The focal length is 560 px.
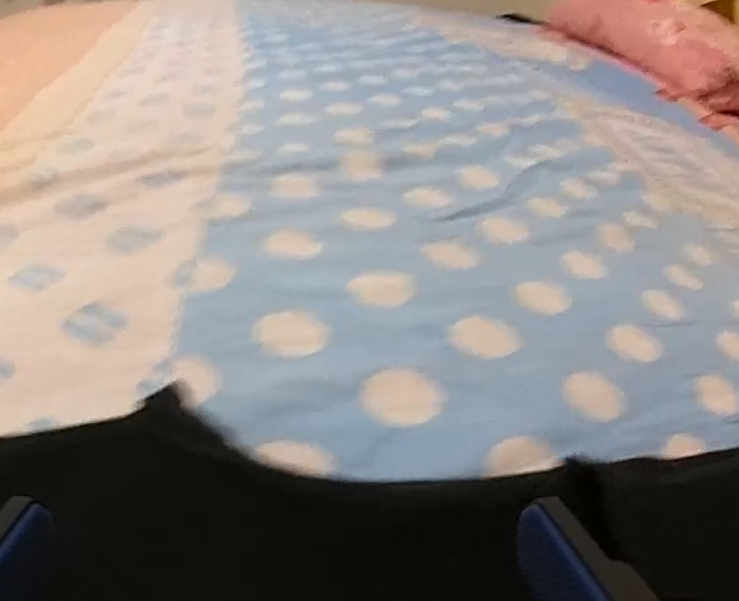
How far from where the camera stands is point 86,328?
0.735 feet

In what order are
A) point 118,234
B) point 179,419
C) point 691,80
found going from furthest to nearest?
point 691,80
point 118,234
point 179,419

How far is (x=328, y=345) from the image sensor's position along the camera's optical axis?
241mm

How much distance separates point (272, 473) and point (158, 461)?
0.037m

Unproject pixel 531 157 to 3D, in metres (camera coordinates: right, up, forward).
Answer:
(0.145, 0.126, 0.468)

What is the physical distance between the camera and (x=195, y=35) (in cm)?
73.8

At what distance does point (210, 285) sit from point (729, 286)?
1.181ft

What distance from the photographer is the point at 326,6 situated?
43.62 inches

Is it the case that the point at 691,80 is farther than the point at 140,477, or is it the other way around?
the point at 691,80

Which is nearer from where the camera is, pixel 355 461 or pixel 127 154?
pixel 355 461

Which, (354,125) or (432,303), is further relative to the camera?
(354,125)

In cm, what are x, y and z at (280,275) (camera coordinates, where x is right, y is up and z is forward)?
(-4.4, 1.2, 27.6)

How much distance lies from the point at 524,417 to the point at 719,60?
1.168 m

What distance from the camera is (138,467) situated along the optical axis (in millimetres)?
155

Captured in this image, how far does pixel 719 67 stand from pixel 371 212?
1.078 meters

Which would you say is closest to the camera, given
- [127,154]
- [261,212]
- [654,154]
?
[261,212]

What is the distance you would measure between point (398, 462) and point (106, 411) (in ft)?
0.366

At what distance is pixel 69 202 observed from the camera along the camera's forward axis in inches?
12.08

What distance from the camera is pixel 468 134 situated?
0.487 m

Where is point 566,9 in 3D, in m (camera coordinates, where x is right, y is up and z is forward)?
(0.542, 0.762, 1.265)

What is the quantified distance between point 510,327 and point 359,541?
14.7 centimetres

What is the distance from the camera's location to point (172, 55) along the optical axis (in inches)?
24.62

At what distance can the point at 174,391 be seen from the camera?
7.53 inches
